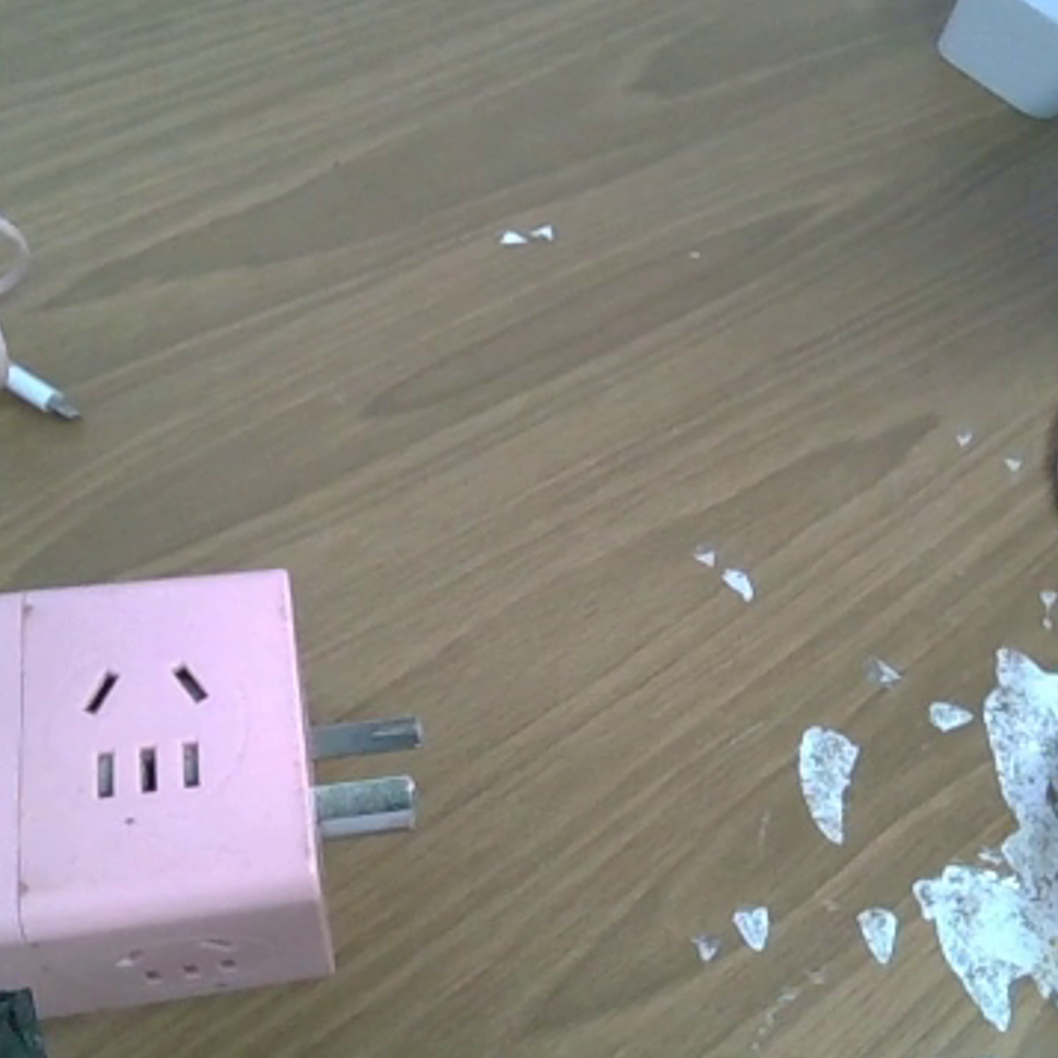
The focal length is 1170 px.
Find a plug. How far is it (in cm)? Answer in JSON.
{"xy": [125, 816], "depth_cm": 17.6}
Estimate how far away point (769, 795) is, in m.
0.257
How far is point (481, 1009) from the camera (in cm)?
22.7
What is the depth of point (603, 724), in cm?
26.0
